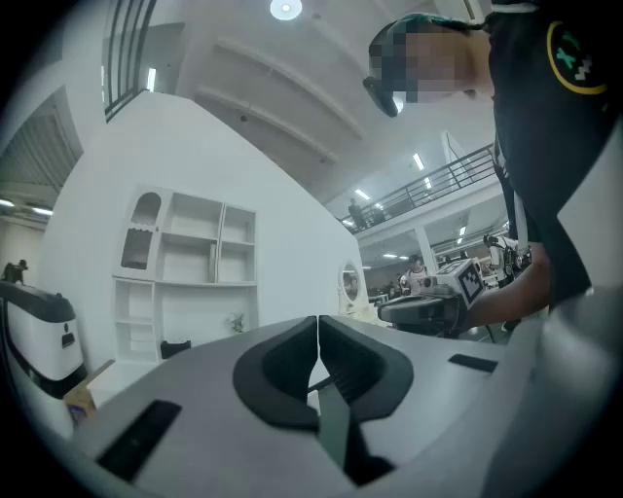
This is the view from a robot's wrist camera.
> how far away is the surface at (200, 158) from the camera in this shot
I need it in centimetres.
122.0 cm
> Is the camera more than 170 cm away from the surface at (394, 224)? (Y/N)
Y
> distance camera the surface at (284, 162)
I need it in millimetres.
4880 mm
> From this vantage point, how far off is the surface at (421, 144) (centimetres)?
378.3 cm
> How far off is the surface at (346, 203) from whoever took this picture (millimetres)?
5486 mm
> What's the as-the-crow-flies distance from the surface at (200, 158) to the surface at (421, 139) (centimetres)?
616.1 cm
